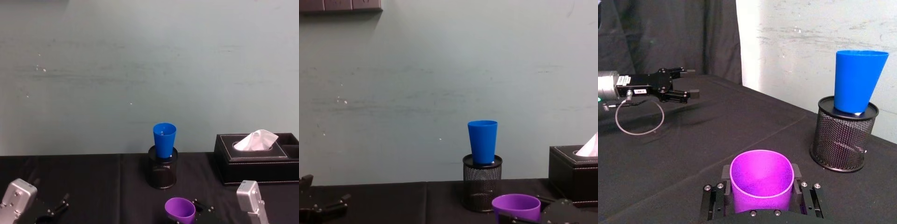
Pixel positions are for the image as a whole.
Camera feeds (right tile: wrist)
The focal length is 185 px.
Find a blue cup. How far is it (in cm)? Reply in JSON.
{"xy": [858, 79], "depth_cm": 23.8}
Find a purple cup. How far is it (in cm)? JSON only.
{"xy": [761, 179], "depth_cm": 17.5}
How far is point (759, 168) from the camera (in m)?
0.172
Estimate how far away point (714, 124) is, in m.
0.440
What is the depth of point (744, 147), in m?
0.358
